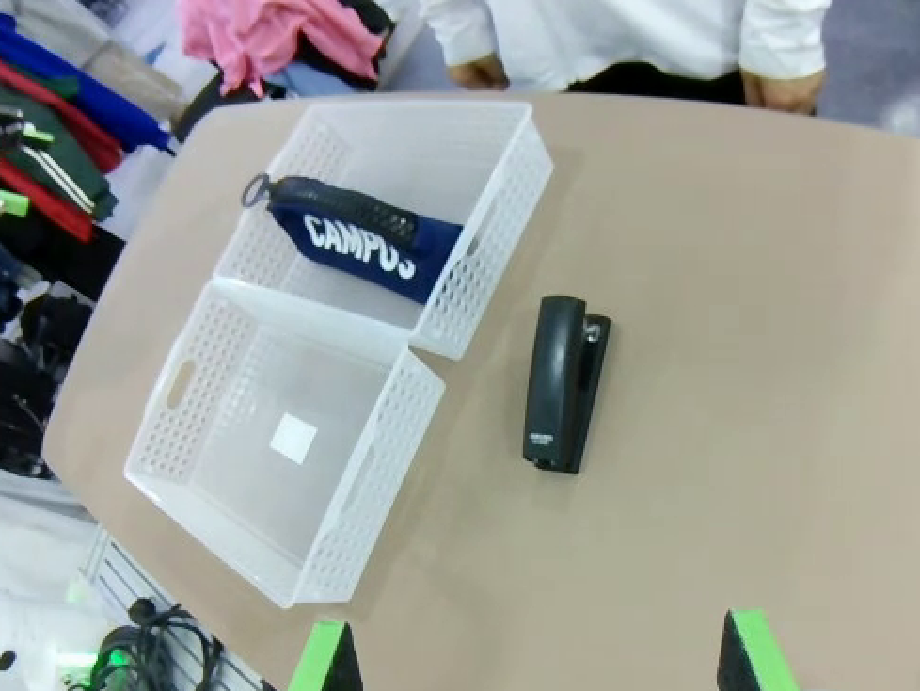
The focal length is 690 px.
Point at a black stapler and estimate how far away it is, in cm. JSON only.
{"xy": [572, 339], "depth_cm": 44.9}
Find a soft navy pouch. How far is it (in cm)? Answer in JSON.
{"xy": [397, 247], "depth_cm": 52.5}
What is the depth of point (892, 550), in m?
0.37
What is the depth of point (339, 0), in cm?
203.5
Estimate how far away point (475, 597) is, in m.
0.48
